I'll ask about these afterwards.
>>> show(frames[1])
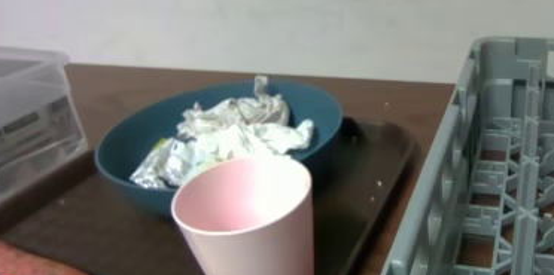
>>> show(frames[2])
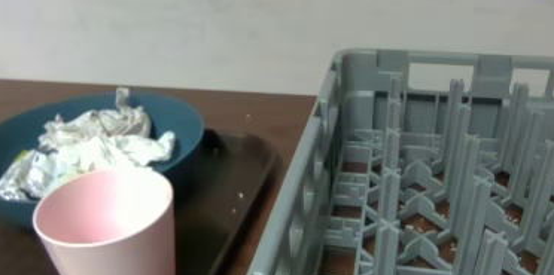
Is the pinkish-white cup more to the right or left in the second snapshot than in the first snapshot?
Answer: Left.
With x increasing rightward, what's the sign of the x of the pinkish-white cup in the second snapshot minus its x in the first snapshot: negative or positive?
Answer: Negative.
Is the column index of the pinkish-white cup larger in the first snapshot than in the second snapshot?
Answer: Yes.
